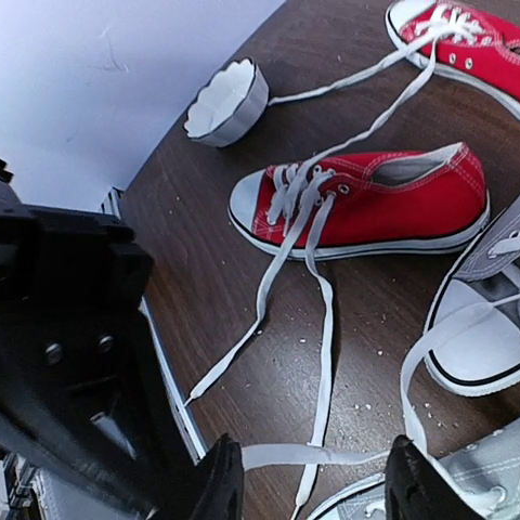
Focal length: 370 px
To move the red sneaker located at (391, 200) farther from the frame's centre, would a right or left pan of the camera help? Left
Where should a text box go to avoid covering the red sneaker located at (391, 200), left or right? Left
